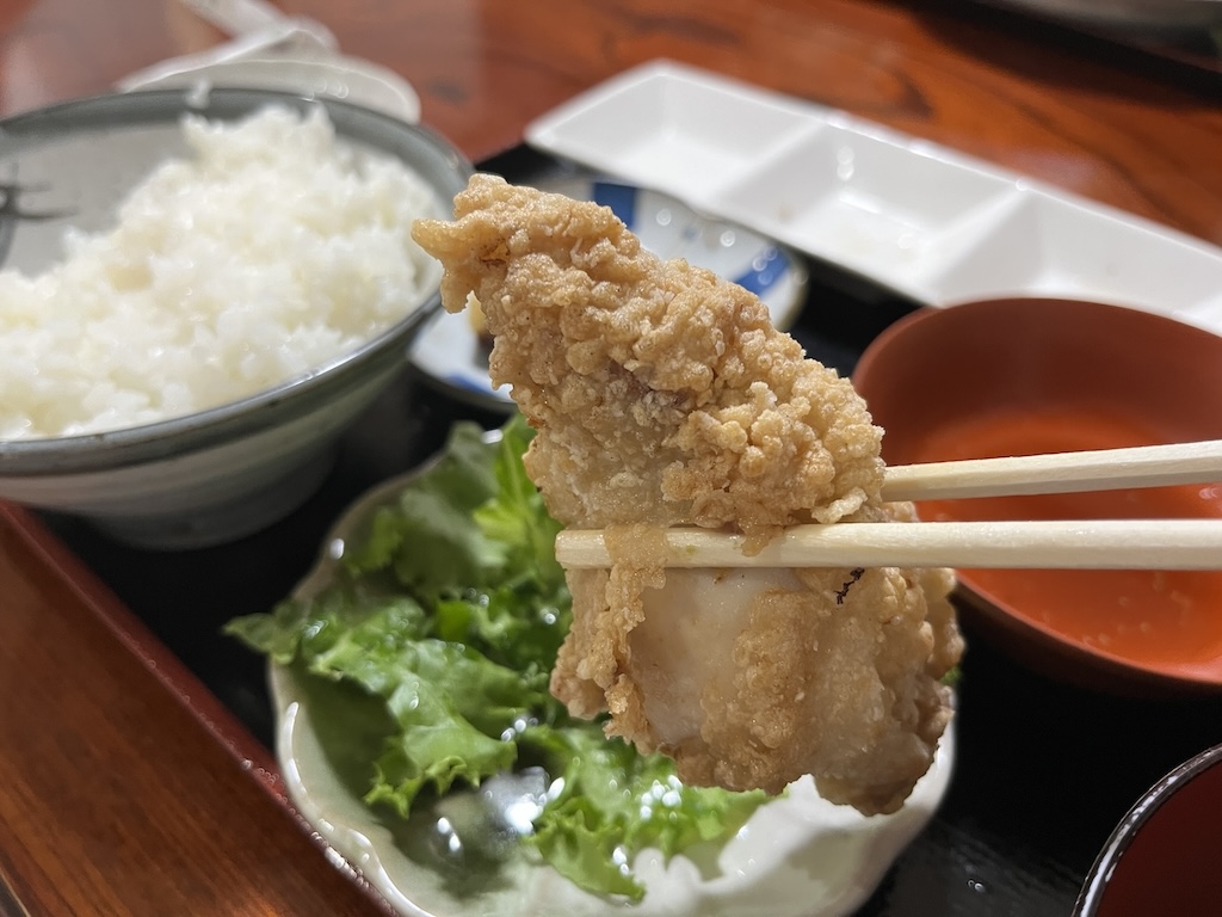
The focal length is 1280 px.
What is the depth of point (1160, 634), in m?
0.214
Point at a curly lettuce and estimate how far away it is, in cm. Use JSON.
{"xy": [482, 666], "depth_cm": 20.8}
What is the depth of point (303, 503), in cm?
24.5
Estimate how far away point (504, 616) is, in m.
0.217
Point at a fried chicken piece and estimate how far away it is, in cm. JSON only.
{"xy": [707, 459], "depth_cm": 15.9}
